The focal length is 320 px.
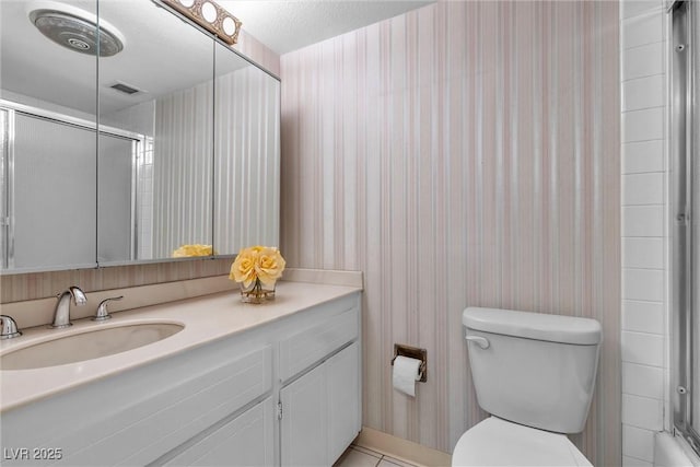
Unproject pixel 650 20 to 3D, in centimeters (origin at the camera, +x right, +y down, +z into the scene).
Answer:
(109, -77, 117)

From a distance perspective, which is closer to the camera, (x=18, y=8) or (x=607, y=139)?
(x=18, y=8)

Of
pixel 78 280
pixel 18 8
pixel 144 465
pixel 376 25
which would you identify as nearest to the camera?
pixel 144 465

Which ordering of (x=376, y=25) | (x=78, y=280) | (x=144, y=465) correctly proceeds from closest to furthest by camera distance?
(x=144, y=465), (x=78, y=280), (x=376, y=25)

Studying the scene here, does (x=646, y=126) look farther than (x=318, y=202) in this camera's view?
No

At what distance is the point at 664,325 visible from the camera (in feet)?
3.78

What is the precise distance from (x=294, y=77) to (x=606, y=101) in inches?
61.5

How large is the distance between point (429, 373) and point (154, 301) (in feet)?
4.16

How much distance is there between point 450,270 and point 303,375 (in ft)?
2.61

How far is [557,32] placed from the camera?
1314mm

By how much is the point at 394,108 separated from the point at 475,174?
54 cm

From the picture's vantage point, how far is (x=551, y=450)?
104 cm

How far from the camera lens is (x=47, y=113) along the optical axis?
975 mm

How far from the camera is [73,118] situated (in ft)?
3.36

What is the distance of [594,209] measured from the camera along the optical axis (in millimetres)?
1256

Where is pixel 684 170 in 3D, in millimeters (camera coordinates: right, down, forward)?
(1136, -216, 1097)

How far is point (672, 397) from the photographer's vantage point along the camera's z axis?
1.14 m

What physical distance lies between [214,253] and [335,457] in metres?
1.06

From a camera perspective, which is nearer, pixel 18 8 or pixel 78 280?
pixel 18 8

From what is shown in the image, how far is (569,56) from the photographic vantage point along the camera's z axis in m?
1.30

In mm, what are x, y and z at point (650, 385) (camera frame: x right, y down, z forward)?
(1091, 552, 1172)

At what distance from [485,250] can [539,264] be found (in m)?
0.22

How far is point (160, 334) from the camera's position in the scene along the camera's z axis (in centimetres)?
111
